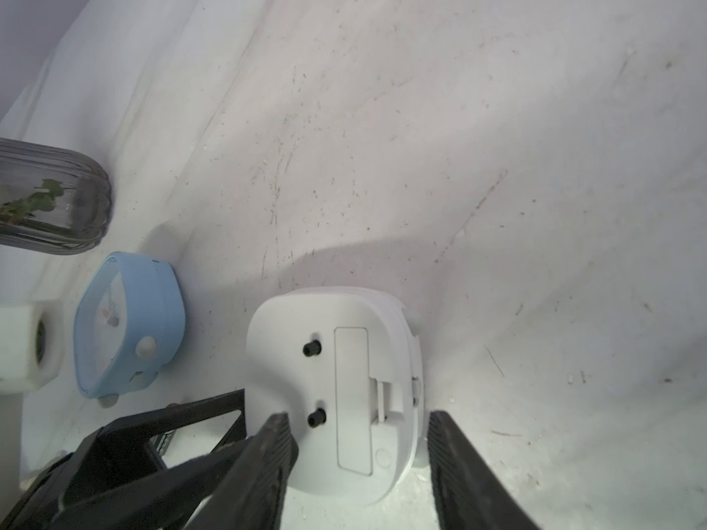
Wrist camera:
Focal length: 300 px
[request] Report the point-to-point distance between the surface at x=29, y=263 and the surface at x=627, y=79.
a. 187.2 centimeters
b. 320.4 centimeters
c. 109.3 centimeters
d. 63.9 centimeters
[reply] d
[request] Is the surface at x=627, y=79 more than 5 centimeters from where the picture was taken?
a. No
b. Yes
[reply] b
[request] What's the camera depth reading for the surface at x=670, y=348?
a. 25.5 centimeters
b. 11.6 centimeters
[reply] b
[request] Find out if the surface at x=190, y=88 is farther than 13 centimeters from the camera
a. Yes
b. No
[reply] a
[request] From the camera's point of view, how much farther is the surface at x=236, y=155 than the surface at x=369, y=323?
a. 19.5 centimeters
b. 9.9 centimeters
[reply] b
[request] For the log: distance between the surface at x=369, y=323 and the surface at x=71, y=226?
a. 7.7 centimeters
b. 68.6 centimeters
c. 33.1 centimeters
d. 16.0 centimeters
[reply] c
